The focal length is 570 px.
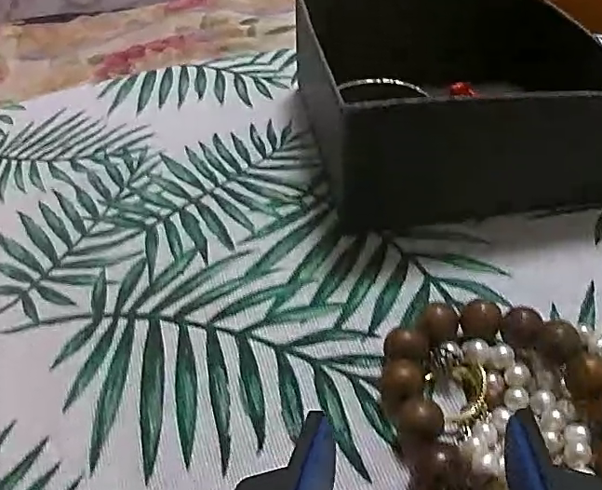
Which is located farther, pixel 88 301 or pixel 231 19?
pixel 231 19

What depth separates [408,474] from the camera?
14.7 cm

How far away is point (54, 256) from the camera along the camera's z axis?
222 millimetres

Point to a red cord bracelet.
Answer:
[462,86]

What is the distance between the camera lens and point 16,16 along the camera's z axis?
1.801 m

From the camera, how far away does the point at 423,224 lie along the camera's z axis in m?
0.219

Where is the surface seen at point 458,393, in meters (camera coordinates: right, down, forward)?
(0.046, 0.044, 0.160)

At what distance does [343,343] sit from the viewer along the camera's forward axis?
0.182 metres

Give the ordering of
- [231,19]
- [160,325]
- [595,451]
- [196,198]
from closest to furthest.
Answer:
1. [595,451]
2. [160,325]
3. [196,198]
4. [231,19]

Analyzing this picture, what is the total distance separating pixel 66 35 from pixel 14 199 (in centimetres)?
114.1

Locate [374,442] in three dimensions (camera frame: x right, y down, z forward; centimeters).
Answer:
(2.0, 5.6, 15.6)

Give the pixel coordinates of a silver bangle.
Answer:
(383, 84)

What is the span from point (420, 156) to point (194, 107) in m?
0.152

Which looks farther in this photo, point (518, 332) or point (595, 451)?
point (518, 332)

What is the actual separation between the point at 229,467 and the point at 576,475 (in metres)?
0.099

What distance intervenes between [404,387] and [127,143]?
0.193 m

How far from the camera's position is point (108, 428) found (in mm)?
164

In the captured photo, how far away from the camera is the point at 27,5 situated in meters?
1.787

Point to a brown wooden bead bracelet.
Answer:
(507, 387)

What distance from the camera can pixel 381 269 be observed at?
205mm
